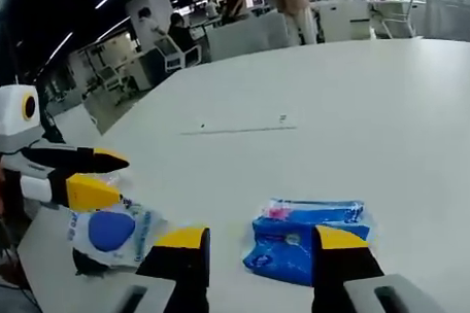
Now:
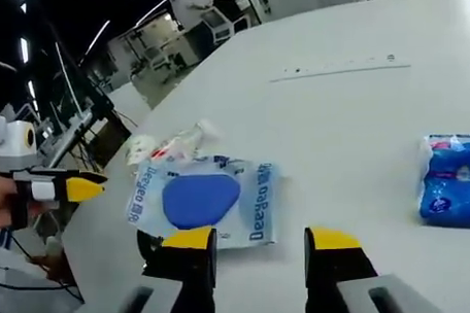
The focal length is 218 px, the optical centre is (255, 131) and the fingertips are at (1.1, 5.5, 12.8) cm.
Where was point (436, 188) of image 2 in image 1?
[266, 247]
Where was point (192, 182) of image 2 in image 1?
[106, 217]
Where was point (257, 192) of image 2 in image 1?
[142, 230]
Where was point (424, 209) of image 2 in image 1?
[247, 262]
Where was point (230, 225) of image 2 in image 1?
[126, 250]
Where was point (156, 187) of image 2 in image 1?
[84, 218]
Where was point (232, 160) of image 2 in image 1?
[133, 203]
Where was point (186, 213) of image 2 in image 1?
[102, 239]
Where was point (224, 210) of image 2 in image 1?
[123, 239]
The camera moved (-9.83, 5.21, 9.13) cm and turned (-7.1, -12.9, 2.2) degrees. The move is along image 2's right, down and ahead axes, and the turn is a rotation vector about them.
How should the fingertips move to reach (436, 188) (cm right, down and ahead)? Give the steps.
Same point in image 1: (266, 247)
Lens distortion: too large to triangulate
Estimated depth ≈ 14.2 cm
Right of the camera ≈ 16.5 cm
Down from the camera ≈ 5.3 cm
Offset = (right, down, depth) - fingertips = (16.5, 5.3, 14.2) - (1.1, 5.5, 12.8) = (15.4, -0.2, 1.4) cm
Is that point where the fingertips would close? no
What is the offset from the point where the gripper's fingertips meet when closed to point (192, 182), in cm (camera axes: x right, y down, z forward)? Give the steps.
Same point in image 1: (106, 217)
Lens distortion: too large to triangulate
Estimated depth ≈ 26.6 cm
Right of the camera ≈ -8.1 cm
Down from the camera ≈ 6.6 cm
Offset = (right, down, depth) - fingertips = (-8.1, 6.6, 26.6) - (1.1, 5.5, 12.8) = (-9.2, 1.1, 13.8) cm
Is that point where the fingertips would close? no
